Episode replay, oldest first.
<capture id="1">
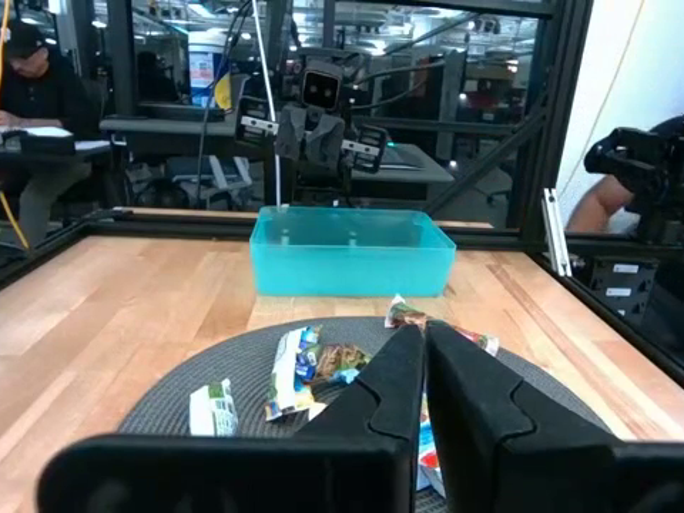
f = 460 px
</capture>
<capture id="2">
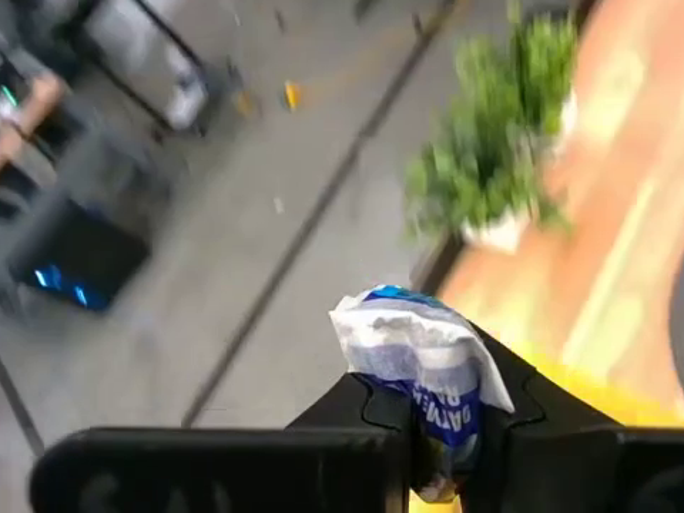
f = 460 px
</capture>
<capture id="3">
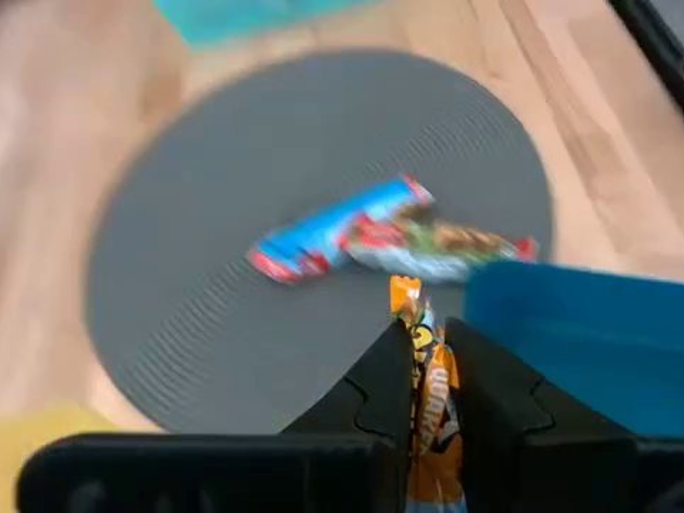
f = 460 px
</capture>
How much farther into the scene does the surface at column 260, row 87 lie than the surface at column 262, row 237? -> 3.5 inches
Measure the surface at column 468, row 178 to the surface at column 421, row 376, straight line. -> 11.5 inches
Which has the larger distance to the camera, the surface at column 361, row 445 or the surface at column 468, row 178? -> the surface at column 468, row 178
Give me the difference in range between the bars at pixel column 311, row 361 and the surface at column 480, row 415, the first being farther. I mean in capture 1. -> 12.3 inches
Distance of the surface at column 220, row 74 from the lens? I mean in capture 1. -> 51.1 inches
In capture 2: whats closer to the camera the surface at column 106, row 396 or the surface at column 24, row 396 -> the surface at column 106, row 396
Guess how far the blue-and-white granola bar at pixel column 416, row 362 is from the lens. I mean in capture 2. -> 2.9 inches
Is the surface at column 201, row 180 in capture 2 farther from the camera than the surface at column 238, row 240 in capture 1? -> yes
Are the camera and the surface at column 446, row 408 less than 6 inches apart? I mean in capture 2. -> yes
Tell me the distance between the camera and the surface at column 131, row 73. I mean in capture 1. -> 41.6 inches
